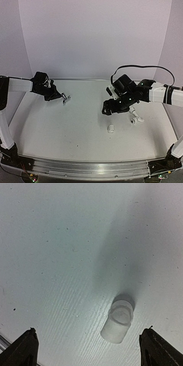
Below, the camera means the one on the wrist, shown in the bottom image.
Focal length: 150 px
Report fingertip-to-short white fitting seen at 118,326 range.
Right now, the short white fitting seen at 118,326 is 9.6 cm from the gripper tips.

